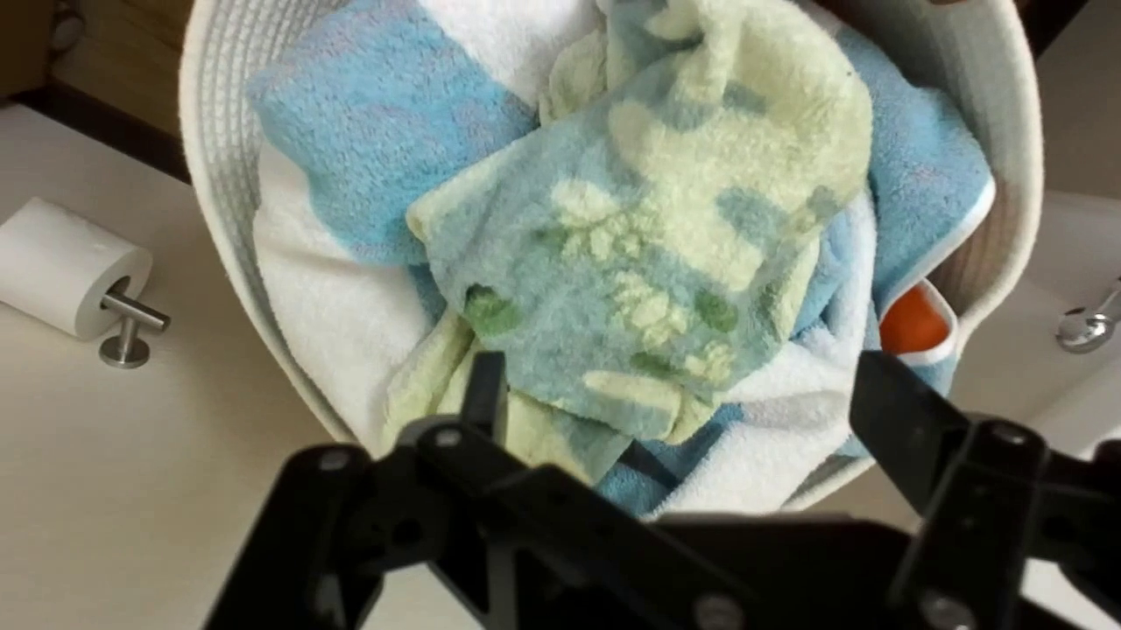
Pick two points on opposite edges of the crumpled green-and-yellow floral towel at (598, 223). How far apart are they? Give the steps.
Real size ≈ 13.7 cm
Edges: (514, 142), (752, 371)
Apparent size = √((752 − 514)² + (371 − 142)²) = 330 px
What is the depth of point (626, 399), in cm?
25.0
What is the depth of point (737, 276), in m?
0.235
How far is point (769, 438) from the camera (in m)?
0.344
